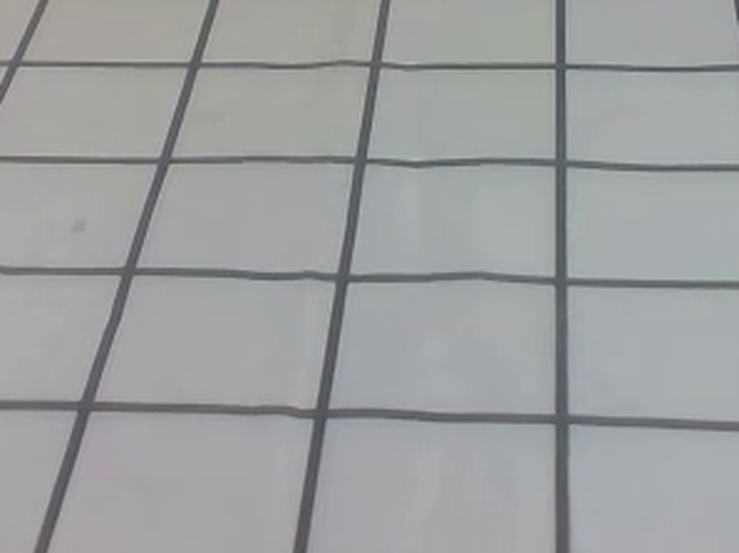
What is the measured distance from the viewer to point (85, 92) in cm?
39.4

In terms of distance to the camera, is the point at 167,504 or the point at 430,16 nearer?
the point at 167,504

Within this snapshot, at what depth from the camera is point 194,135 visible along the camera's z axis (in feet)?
1.245

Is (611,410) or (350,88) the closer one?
(611,410)

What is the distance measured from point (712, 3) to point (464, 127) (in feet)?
0.285

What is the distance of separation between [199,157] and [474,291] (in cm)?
8.4

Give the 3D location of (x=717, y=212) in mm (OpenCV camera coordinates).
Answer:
(81, -15, 347)

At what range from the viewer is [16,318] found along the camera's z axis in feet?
1.102

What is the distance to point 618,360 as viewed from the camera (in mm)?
315

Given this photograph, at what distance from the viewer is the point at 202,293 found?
337 millimetres

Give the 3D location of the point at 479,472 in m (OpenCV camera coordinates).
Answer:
(0.022, 0.039, 0.296)

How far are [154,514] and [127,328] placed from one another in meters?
0.052

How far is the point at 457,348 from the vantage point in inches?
12.62

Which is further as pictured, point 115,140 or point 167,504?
point 115,140

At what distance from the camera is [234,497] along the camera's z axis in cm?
29.6

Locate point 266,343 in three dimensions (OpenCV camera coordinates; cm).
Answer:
(-2.2, 1.4, 32.5)

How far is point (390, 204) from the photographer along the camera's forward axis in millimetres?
355

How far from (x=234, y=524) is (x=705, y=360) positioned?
0.339 feet

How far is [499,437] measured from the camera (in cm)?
30.2

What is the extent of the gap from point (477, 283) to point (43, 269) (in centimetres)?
10.0

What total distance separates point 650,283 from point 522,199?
0.131ft
